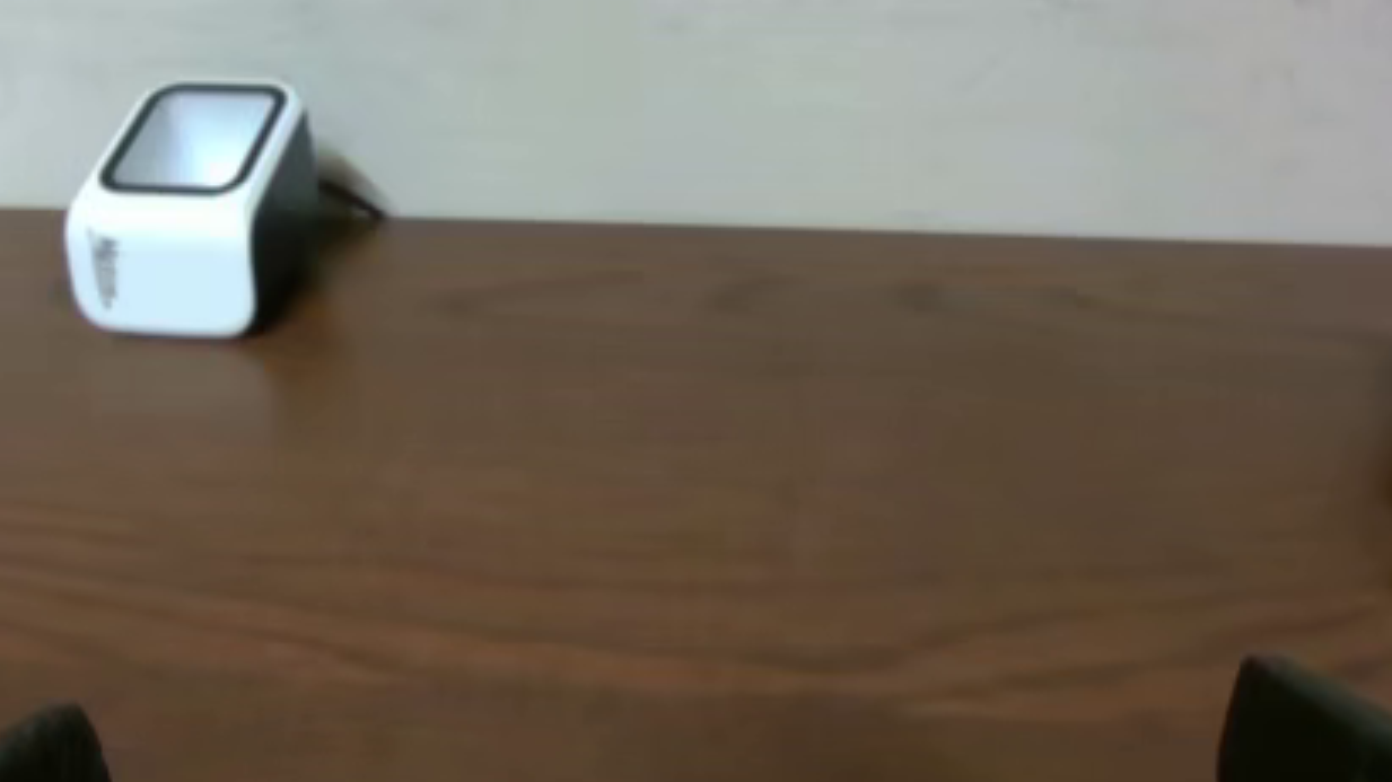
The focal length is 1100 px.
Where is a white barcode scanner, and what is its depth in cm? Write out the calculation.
Pixel: (194, 204)
Endpoints: (69, 209), (316, 209)
Size in pixels = 316 - 69 = 247 px
Physical size ≈ 11.6 cm
Depth = focal length * physical size / size in pixels = 1100 * 11.6 / 247 = 51.7 cm
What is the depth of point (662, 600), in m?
0.358
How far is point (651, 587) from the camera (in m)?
0.363
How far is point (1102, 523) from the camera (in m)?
0.391
